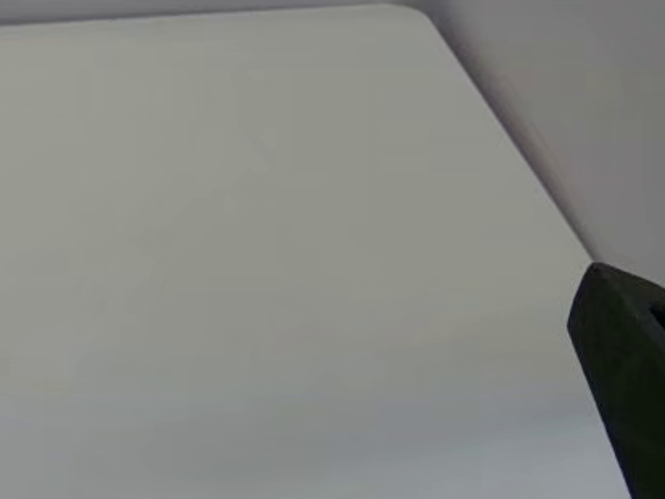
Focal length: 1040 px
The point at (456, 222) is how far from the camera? 0.509 m
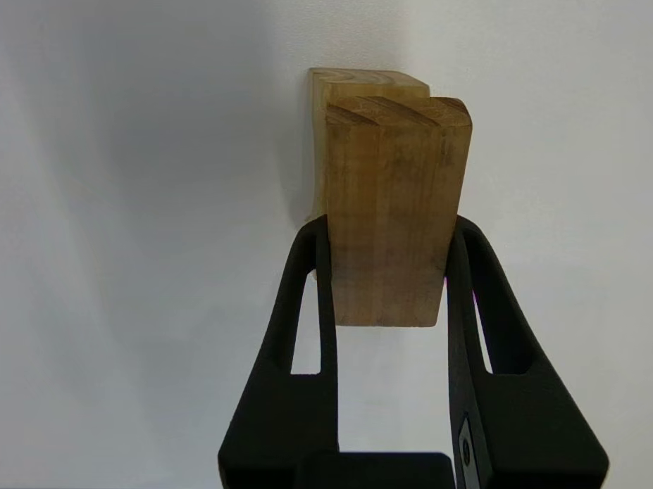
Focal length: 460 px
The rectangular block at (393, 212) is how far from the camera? 0.121 m
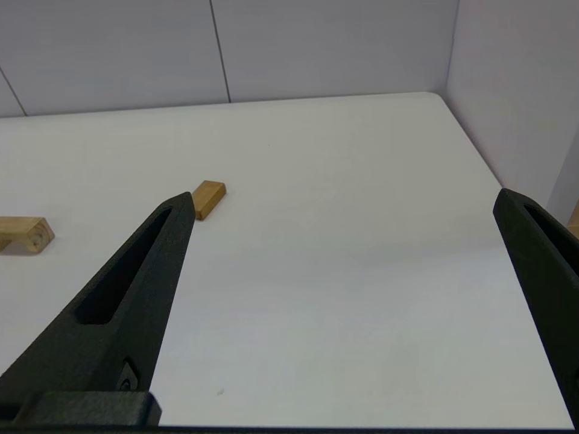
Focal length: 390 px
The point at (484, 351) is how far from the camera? 0.279 m
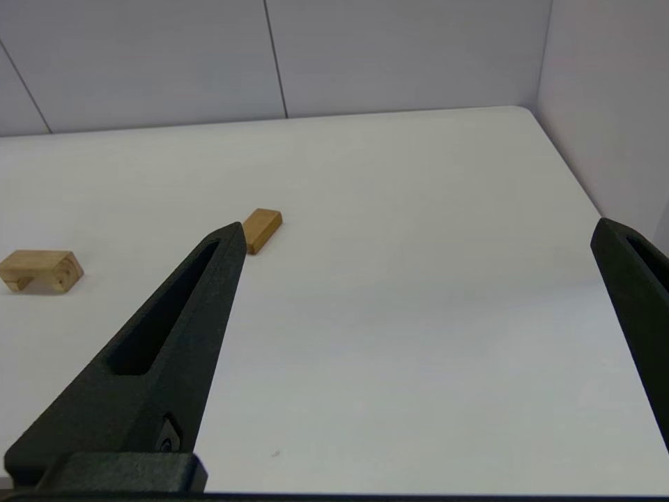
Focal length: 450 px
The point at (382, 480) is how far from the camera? 0.256 m
